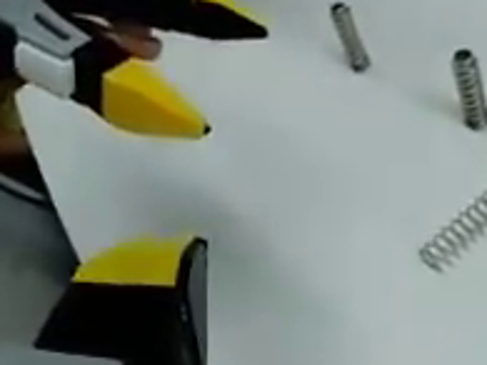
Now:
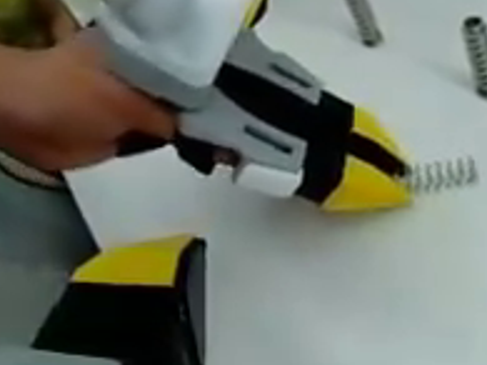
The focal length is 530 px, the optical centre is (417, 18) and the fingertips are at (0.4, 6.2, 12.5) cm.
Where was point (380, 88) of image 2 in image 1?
[368, 114]
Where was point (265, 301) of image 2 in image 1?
[258, 321]
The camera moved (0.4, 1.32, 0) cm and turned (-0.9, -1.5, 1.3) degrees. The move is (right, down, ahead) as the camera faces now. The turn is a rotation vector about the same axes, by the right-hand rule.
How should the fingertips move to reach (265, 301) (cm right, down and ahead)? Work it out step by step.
In image 1: (258, 321)
Lens distortion: too large to triangulate
Depth by eye ≈ 25.7 cm
Right of the camera ≈ -8.5 cm
Down from the camera ≈ 15.8 cm
Offset = (right, down, depth) − fingertips = (-8.5, 15.8, 25.7) − (0.4, 6.2, 12.5) = (-8.9, 9.6, 13.2) cm
Would closing now pinch that exact spot? no
